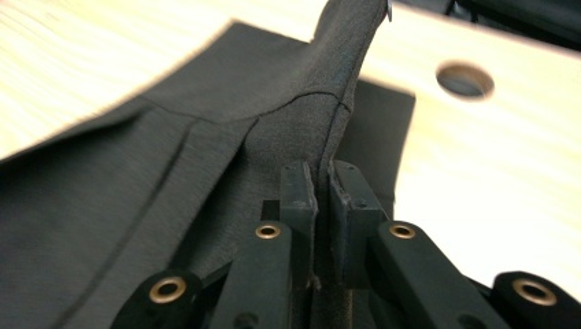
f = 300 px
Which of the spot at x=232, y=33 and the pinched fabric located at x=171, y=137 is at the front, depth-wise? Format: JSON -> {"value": "pinched fabric located at x=171, y=137"}
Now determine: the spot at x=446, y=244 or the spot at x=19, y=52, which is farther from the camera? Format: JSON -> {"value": "spot at x=19, y=52"}
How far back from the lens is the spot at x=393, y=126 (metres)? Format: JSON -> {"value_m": 0.243}
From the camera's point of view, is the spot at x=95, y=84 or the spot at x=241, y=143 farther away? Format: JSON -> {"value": "spot at x=95, y=84"}
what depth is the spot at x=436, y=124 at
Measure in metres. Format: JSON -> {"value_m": 0.246}
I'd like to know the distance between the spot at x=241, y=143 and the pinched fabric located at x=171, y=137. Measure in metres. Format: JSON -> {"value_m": 0.061}
